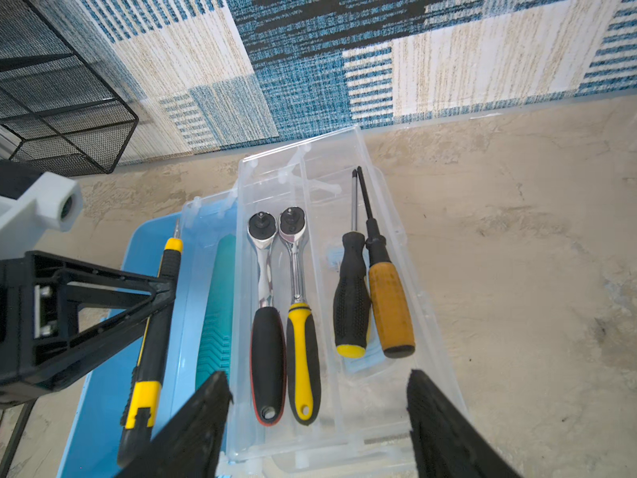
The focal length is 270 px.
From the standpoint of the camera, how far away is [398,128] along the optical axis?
0.432 meters

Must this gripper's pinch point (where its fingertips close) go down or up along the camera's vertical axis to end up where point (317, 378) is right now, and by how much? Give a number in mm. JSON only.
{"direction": "down", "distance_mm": 30}

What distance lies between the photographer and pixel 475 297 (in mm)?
276

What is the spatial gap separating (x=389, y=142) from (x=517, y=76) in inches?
7.64

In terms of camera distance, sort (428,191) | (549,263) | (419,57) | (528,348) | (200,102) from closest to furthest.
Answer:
(528,348) → (549,263) → (428,191) → (419,57) → (200,102)

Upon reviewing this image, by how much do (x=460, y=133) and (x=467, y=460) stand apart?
1.367ft

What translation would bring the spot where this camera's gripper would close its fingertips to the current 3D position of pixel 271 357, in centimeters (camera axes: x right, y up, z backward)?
(-2.9, -2.2, -8.0)

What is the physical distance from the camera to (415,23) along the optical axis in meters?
0.351

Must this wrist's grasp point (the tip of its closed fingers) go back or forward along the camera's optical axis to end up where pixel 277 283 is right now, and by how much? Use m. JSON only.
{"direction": "forward", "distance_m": 0.114}

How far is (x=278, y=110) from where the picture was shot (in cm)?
47.2

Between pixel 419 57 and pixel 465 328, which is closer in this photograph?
pixel 465 328

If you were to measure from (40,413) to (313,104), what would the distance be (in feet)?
1.802

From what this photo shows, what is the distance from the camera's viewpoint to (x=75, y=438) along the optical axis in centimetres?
23.4

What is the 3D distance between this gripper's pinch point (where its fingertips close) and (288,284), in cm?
11.5

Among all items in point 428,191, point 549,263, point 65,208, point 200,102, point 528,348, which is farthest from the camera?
point 200,102

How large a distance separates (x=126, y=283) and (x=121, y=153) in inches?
14.39

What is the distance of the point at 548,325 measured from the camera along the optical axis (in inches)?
9.80

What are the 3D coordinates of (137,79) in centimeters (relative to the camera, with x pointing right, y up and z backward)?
(-31.0, 25.6, -45.5)

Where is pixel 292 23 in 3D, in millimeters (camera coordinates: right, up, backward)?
(-37, 279, -367)

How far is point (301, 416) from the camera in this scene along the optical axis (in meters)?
0.155

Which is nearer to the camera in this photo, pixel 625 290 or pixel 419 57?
pixel 625 290

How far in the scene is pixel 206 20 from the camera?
0.376 m

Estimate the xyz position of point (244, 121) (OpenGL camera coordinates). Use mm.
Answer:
(-137, 205, -496)

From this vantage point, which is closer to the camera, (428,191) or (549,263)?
(549,263)

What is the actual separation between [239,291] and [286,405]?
82mm

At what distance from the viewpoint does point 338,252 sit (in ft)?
0.704

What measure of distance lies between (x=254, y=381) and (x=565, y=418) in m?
0.247
